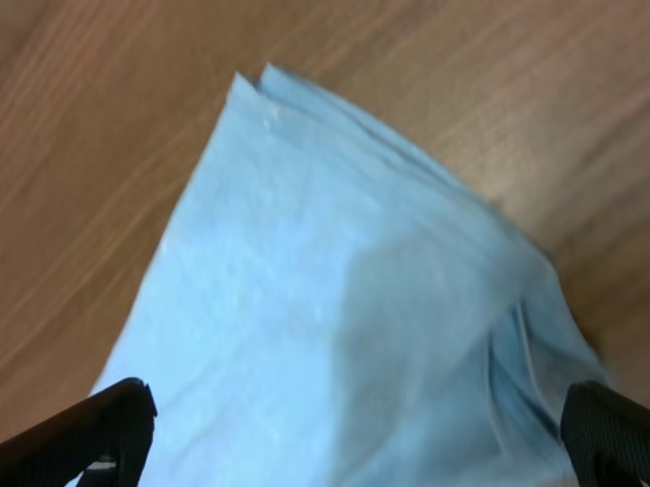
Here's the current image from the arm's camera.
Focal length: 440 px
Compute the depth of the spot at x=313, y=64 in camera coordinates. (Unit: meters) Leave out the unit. 0.201
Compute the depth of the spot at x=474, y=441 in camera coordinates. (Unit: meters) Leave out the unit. 0.169
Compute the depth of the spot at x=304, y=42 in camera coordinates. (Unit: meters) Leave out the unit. 0.203
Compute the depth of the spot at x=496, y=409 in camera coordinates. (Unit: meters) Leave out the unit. 0.164
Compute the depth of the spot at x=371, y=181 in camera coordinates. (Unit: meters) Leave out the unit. 0.186
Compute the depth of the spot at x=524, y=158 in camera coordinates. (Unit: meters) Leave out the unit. 0.160
